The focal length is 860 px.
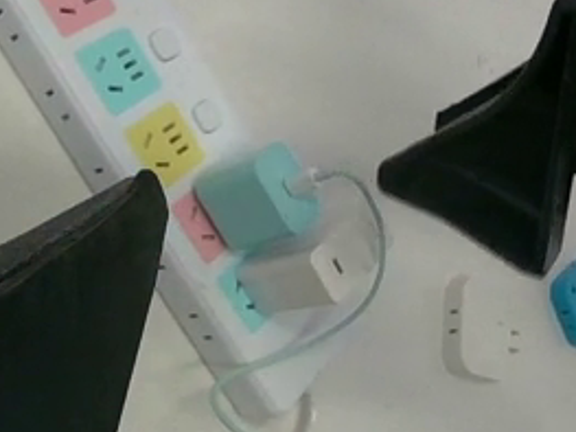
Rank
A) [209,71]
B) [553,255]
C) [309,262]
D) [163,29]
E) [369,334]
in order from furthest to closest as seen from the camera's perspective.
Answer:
[369,334], [209,71], [163,29], [309,262], [553,255]

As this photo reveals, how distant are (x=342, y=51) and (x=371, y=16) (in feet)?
0.150

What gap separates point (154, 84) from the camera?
42.2 centimetres

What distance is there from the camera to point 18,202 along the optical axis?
0.402 metres

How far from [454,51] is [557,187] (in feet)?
1.263

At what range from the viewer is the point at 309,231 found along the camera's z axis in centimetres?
42.1

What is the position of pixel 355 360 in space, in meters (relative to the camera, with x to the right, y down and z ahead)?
(0.041, 0.084, 0.520)

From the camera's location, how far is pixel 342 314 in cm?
48.9

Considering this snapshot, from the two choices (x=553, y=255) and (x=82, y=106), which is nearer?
(x=553, y=255)

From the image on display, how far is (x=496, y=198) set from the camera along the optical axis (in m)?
0.299

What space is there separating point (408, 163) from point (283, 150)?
105 mm

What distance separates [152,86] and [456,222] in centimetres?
17.7

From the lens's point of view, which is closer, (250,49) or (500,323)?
(250,49)

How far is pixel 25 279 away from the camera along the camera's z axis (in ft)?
0.342

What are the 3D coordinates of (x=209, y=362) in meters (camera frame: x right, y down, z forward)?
(-0.038, 0.072, 0.450)

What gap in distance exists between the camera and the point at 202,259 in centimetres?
42.4

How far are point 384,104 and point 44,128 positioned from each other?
9.53 inches

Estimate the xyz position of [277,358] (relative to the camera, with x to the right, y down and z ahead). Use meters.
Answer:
(-0.004, 0.071, 0.452)

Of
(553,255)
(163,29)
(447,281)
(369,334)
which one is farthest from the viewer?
(447,281)

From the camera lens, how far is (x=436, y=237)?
1.922 ft

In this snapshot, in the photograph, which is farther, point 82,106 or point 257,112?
point 257,112

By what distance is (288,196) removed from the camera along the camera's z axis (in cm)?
40.7

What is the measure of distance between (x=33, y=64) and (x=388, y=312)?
0.262m
